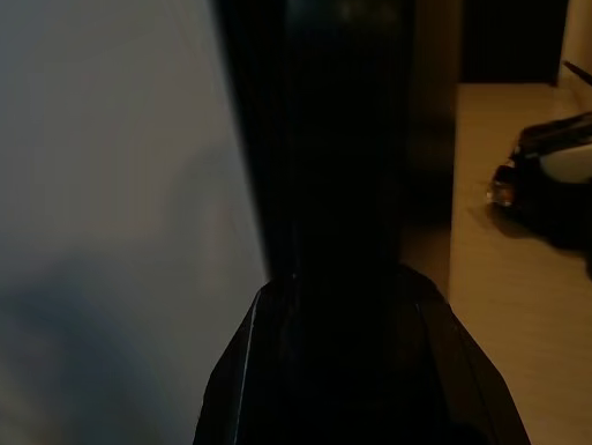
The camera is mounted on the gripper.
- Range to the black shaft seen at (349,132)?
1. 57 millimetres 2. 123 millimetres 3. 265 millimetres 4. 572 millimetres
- 1
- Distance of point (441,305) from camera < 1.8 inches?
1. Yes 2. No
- 2
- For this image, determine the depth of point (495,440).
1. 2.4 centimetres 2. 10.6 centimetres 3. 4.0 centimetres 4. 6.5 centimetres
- 4
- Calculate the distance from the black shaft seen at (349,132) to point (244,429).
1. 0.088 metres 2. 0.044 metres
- 2
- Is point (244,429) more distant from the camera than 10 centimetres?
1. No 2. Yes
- 1
